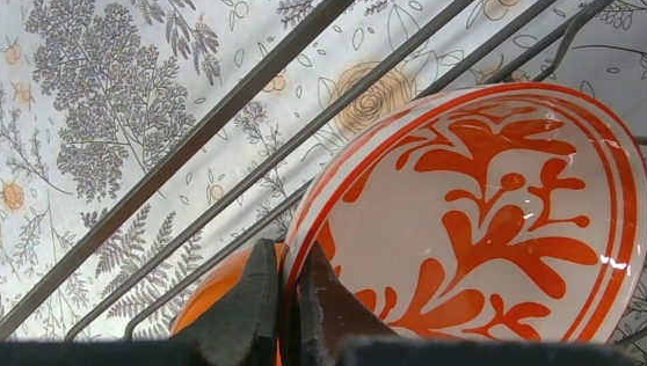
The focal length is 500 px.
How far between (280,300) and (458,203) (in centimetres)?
8.5

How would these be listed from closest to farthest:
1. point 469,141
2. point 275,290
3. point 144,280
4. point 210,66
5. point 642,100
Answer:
point 275,290
point 469,141
point 642,100
point 210,66
point 144,280

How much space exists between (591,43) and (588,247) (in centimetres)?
8.5

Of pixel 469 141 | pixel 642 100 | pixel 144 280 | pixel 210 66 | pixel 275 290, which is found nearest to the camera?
pixel 275 290

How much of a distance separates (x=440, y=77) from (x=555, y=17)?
0.160 feet

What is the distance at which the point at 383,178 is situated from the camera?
0.15 m

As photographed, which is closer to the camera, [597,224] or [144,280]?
[597,224]

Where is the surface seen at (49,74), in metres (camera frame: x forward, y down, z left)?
(0.305, -0.068, 0.173)

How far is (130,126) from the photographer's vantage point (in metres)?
0.28

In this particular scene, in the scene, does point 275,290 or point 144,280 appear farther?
point 144,280

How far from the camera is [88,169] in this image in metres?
0.29

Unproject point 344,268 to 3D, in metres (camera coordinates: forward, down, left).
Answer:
(0.153, 0.026, -0.006)

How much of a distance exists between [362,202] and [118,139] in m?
0.19

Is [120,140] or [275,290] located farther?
[120,140]

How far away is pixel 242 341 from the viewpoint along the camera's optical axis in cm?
7.5

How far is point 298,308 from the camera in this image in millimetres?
91

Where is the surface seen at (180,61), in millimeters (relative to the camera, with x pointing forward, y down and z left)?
(268, -66, 78)

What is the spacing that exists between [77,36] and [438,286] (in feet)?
0.85

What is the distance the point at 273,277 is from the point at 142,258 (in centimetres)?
19.9

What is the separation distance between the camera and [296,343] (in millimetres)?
98

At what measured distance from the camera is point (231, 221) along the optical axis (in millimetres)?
260

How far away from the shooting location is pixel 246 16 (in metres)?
0.25

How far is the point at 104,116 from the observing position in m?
0.29
